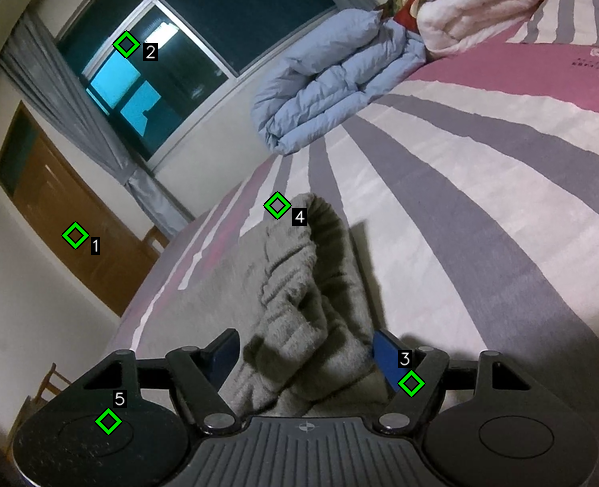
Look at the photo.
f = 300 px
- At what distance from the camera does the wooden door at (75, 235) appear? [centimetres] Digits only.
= 188.5
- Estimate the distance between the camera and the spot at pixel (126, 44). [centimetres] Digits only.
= 137.4
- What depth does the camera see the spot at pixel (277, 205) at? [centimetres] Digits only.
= 52.3
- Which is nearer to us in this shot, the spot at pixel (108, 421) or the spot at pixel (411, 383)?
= spot at pixel (108, 421)
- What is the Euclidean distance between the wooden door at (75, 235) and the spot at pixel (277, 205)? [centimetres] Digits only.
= 221.0
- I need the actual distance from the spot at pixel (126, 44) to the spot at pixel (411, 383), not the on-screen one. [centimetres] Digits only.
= 220.7
